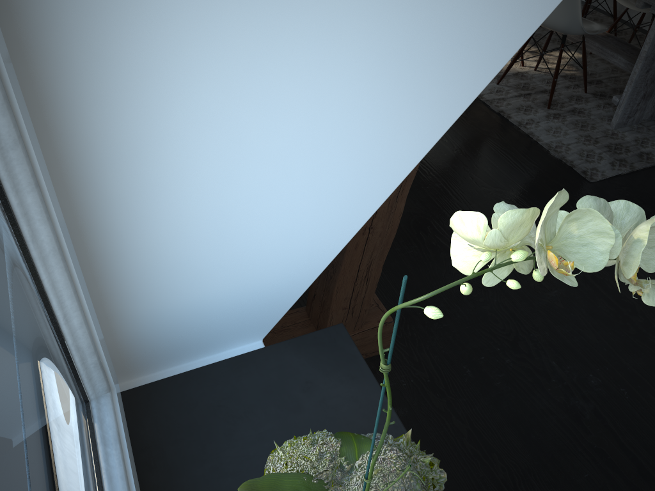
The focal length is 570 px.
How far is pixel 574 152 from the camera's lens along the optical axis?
3015 millimetres

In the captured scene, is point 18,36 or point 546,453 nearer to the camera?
point 18,36

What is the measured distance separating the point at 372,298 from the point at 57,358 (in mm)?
3179

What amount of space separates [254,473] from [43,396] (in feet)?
14.4

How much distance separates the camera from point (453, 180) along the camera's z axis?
9.12 feet

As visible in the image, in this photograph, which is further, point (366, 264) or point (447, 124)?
point (366, 264)

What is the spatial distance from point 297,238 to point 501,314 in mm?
1622

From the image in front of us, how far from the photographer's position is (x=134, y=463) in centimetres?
58

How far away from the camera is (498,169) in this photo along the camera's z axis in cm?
287

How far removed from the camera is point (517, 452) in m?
1.71

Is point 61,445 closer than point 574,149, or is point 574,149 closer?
point 574,149

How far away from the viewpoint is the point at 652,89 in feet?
10.3

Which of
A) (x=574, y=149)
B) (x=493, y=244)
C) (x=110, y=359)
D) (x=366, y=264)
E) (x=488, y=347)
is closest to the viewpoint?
(x=493, y=244)

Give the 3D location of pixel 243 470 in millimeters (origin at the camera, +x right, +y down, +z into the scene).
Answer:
(-95, 253, 639)

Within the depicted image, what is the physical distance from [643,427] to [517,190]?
4.16 feet

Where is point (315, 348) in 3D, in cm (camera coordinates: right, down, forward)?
(-2, 14, 77)

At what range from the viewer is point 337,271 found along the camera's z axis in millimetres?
1636

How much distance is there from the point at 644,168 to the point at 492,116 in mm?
843

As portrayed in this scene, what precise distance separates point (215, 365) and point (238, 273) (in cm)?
14

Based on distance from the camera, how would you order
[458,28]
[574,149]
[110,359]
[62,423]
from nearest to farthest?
[458,28] < [110,359] < [574,149] < [62,423]

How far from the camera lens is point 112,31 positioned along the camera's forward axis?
0.45m

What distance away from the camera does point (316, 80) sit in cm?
56

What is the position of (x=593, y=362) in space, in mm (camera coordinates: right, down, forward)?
(927, 407, 1979)
